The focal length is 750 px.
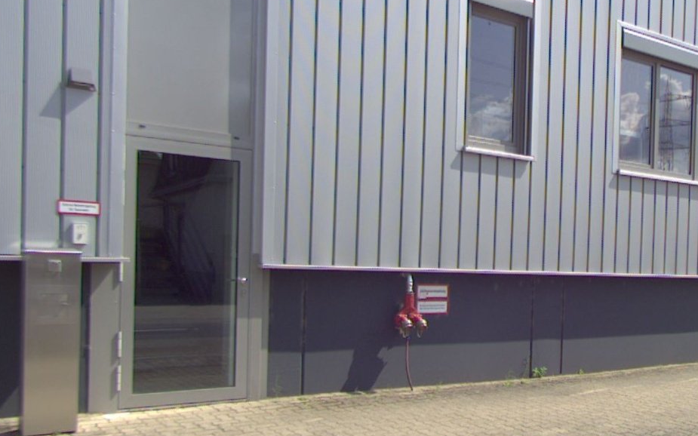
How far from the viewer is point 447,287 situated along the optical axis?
821 centimetres

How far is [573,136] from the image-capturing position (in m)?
8.89

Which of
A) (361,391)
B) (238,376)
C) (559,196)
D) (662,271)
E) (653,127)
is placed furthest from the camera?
(653,127)

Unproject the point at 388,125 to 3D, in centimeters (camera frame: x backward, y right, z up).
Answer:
(-770, 41, 90)

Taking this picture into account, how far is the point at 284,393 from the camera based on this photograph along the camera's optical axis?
7.29 metres

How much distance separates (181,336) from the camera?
359 inches

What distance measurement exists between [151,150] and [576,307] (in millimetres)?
5325

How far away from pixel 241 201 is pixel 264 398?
178 cm

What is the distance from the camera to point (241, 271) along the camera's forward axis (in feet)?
22.8

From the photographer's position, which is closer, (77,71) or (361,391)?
(77,71)

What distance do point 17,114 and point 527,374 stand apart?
582 cm

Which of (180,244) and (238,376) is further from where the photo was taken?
(180,244)

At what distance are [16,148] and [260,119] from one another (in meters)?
2.02

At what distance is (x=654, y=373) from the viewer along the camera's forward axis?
30.4 feet

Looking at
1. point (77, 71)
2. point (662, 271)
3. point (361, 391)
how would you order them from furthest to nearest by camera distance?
point (662, 271)
point (361, 391)
point (77, 71)

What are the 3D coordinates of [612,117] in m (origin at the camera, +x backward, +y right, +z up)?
(-9.24, 3.35, 1.25)

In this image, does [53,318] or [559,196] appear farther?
[559,196]

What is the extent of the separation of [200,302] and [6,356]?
322 centimetres

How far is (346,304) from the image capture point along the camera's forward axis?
7612mm

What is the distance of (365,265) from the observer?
753 centimetres

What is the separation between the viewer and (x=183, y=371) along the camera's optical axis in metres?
9.29

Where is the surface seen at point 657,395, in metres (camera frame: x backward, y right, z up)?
(-7.72, 3.38, -1.87)

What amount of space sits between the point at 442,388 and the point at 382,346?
86 centimetres
